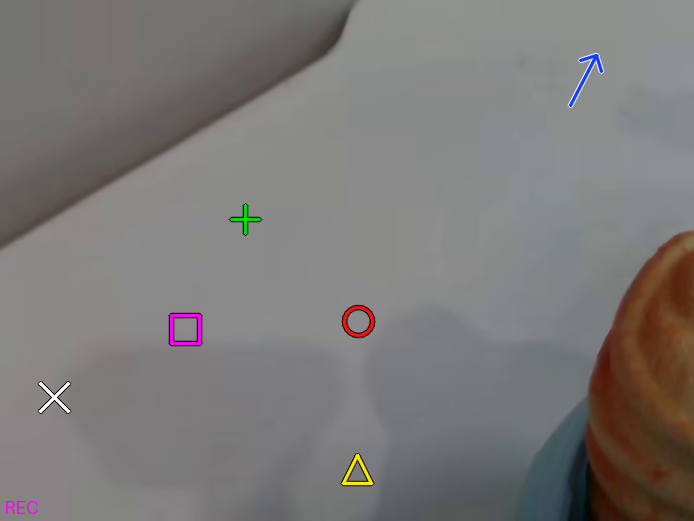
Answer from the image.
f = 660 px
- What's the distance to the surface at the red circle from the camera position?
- Roughly 11.4 inches.
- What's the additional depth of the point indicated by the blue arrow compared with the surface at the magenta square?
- Looks like 4.4 inches.
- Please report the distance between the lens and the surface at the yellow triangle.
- The camera is 10.1 inches from the surface at the yellow triangle.
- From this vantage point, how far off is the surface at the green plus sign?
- I'd estimate 12.4 inches.
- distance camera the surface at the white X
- Looks like 10.4 inches.
